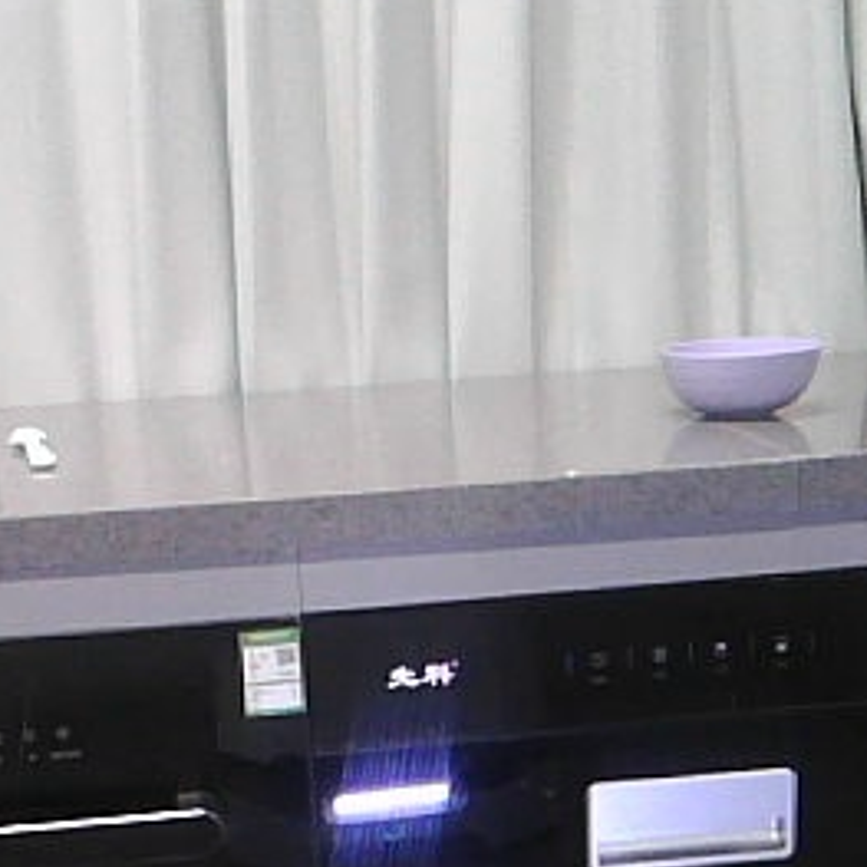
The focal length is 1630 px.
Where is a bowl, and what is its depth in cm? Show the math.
Location: (730, 377)
Edge pixels: (667, 377), (809, 377)
Size in the image = 809 − 667 = 142 px
Physical size ≈ 11.4 cm
Distance from the camera = focal length × physical size / size in the image = 1630 × 11.4 / 142 = 130.9 cm
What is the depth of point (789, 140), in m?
1.767
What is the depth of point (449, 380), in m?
1.780
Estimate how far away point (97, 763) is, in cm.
120.6
